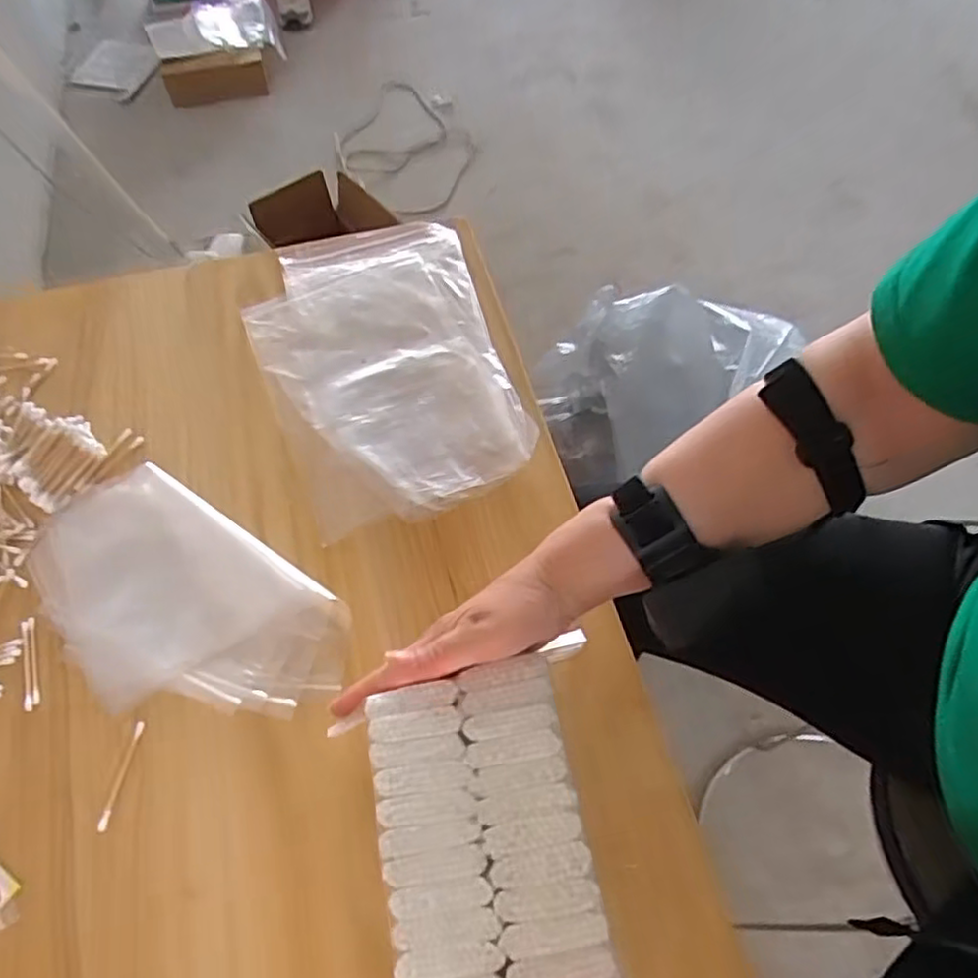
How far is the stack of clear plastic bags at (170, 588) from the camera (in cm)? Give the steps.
Opposite edges: (40, 606), (342, 606)
Physical size ~ 23.8 cm
Size in pixels = 342 - 40 = 302 px
Focal length ~ 680 px
Depth = focal length * physical size / size in pixels = 680 * 23.8 / 302 = 53.6 cm
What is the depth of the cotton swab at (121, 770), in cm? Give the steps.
Opposite edges: (142, 719), (99, 834)
Physical size ~ 8.6 cm
Size in pixels = sqrt((142 - 99)**2 + (834 - 719)**2) = 123 px
Depth = focal length * physical size / size in pixels = 680 * 8.6 / 123 = 47.5 cm
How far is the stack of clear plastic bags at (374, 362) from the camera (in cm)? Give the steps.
Opposite edges: (333, 242), (441, 511)
Physical size ~ 27.6 cm
Size in pixels = sqrt((441 - 333)**2 + (511 - 242)**2) = 290 px
Depth = focal length * physical size / size in pixels = 680 * 27.6 / 290 = 64.7 cm
